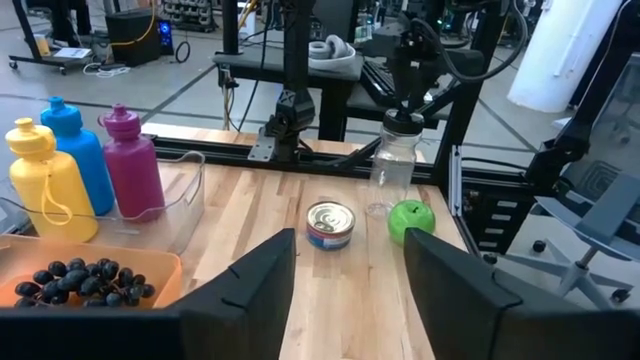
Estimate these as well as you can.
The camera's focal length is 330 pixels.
After swapping the positions of the purple bottle at 130,151 and the cap at 30,138 in an editor, which side of the purple bottle at 130,151 is the cap at 30,138 on, left or right?
[A] left [B] right
Answer: B
Suppose a light puff of air blows the cap at 30,138 slightly toward the camera's left. Do the cap at 30,138 and the purple bottle at 130,151 end up further apart or closer together?
[A] further apart [B] closer together
Answer: A
Bucketing x into two bins where bin 0 is the right half, which does the blue bottle at 76,140 fall in, column 1 or column 0?
[A] column 0 [B] column 1
Answer: B
